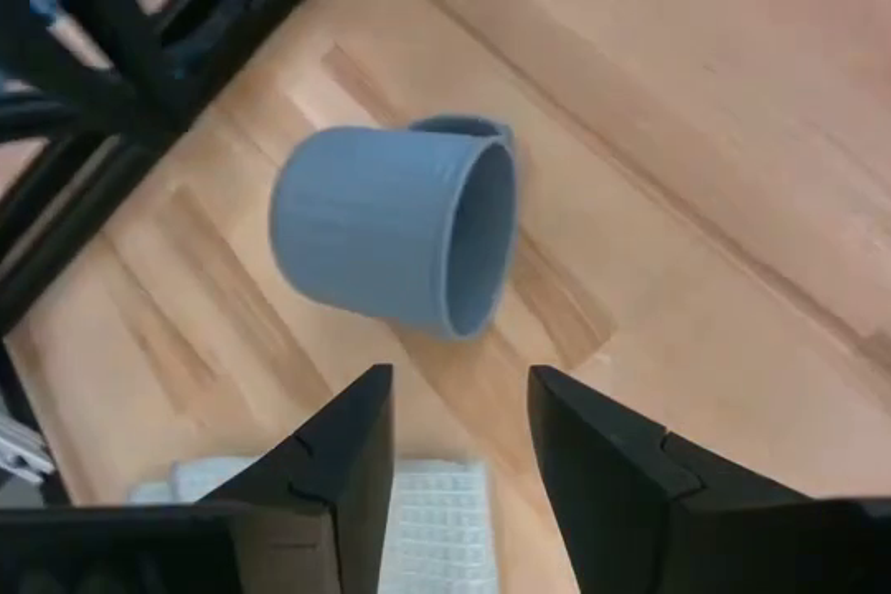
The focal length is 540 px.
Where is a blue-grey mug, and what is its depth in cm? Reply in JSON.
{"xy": [395, 223], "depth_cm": 19.9}
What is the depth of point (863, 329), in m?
0.21
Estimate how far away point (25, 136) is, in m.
0.29
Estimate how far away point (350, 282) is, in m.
0.21
